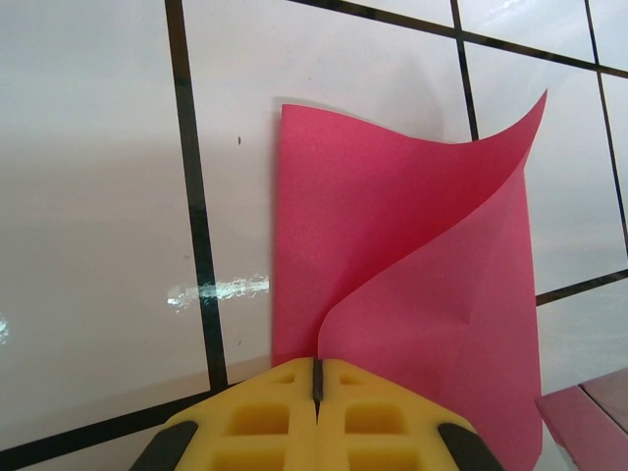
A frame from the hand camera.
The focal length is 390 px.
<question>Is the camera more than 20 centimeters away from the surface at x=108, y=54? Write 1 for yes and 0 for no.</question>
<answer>0</answer>
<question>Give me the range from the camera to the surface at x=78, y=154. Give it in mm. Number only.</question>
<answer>77</answer>
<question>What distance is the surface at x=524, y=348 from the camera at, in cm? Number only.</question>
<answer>13.5</answer>
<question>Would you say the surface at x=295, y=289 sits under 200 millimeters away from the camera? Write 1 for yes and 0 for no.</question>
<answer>1</answer>
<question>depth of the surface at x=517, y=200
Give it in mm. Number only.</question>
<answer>142</answer>
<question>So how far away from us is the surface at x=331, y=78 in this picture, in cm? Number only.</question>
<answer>10.9</answer>
